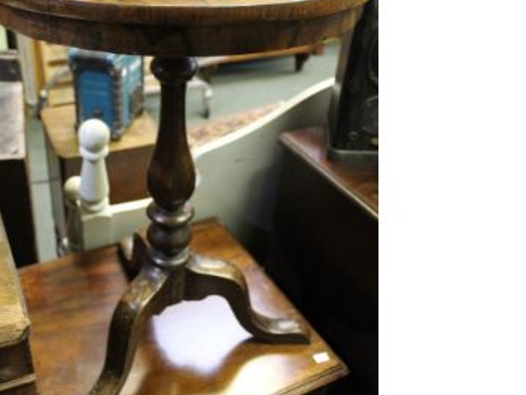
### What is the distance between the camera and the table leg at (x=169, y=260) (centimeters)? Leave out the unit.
115.3

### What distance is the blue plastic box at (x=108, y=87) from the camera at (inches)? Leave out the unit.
78.3

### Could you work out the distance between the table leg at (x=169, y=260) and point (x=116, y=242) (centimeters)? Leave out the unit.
36.0

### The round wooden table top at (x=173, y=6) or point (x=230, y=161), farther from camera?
point (x=230, y=161)

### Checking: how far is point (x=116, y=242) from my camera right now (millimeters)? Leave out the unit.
1496

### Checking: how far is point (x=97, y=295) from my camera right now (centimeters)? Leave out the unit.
134.8

